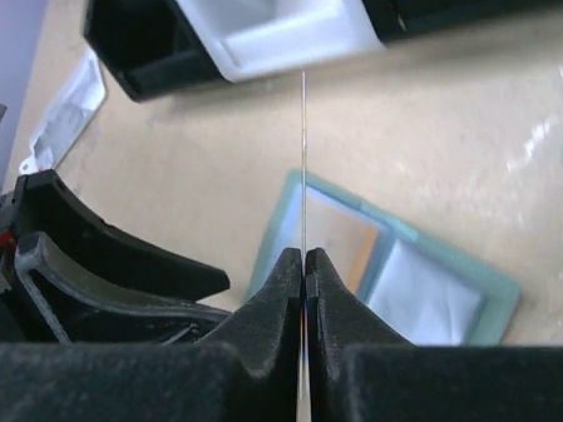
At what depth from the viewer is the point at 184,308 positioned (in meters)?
0.245

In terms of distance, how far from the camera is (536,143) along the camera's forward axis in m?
0.219

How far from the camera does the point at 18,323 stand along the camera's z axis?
208 millimetres

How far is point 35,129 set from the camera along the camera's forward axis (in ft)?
2.057

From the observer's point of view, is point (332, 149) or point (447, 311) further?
point (332, 149)

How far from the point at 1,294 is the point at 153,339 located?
71 mm

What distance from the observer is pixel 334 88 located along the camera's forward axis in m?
0.306

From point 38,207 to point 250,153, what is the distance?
0.150 m

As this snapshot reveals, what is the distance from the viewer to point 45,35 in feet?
2.175

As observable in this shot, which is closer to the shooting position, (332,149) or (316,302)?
(316,302)

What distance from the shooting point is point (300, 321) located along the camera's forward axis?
9.3cm

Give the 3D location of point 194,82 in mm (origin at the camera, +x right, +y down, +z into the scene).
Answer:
(-62, -92, 355)

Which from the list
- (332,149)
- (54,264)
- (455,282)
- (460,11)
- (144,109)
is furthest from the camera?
(144,109)

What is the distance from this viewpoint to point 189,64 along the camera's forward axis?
0.346m

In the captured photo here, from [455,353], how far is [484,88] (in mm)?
235

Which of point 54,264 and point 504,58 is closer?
point 54,264

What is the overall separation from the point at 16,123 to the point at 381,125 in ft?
2.046

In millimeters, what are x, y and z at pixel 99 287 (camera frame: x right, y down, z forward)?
(-78, 33, 217)

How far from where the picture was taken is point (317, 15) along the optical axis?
0.262m

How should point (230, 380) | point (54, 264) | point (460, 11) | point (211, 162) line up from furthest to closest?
point (211, 162)
point (460, 11)
point (54, 264)
point (230, 380)

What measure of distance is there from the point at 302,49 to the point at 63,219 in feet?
0.519

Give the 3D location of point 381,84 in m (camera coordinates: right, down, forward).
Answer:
(0.058, -0.073, 0.282)

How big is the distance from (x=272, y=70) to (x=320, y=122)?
4.3 centimetres
